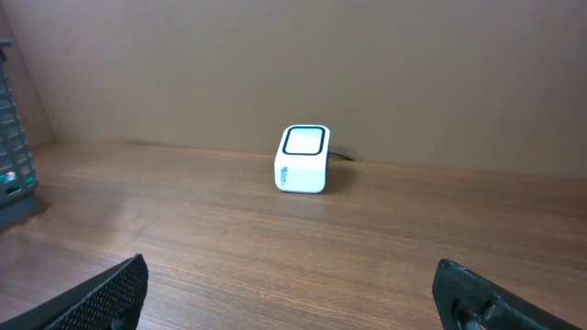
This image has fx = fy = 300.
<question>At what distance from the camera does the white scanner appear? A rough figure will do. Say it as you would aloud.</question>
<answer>Fifty-three centimetres.</answer>
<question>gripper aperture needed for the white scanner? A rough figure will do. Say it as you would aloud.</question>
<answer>Nine centimetres.</answer>
